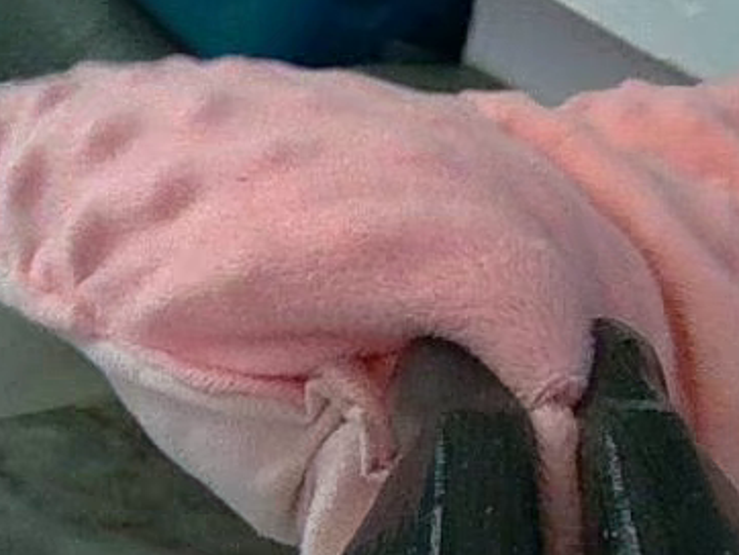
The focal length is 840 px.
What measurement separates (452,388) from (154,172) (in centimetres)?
6.7

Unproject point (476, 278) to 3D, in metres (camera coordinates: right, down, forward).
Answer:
(0.012, 0.000, 0.093)

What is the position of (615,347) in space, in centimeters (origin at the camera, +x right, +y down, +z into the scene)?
(2.7, 0.8, 8.7)

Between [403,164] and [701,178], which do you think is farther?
[701,178]

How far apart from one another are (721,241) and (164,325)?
0.094m

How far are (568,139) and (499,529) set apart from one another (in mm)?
107

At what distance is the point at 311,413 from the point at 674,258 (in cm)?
6.0

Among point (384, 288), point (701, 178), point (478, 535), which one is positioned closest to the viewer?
point (478, 535)

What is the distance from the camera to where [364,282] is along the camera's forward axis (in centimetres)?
10.2

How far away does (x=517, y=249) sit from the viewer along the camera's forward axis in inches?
3.74

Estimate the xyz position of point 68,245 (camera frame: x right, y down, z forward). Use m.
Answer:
(-0.046, -0.005, 0.135)

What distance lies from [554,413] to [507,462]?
14 millimetres

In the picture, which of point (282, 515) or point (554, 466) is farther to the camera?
point (282, 515)

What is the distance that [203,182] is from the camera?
5.05 inches

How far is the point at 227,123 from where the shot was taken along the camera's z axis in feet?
0.449

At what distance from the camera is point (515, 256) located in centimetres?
9.4

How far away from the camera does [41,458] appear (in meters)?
1.059

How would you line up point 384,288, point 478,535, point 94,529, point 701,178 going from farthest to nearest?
point 94,529 → point 701,178 → point 384,288 → point 478,535

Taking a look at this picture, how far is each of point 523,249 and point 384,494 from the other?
0.035 m

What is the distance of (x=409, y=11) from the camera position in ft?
2.733

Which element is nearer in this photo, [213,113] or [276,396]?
[276,396]

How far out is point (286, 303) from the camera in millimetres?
108

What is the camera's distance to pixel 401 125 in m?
0.128
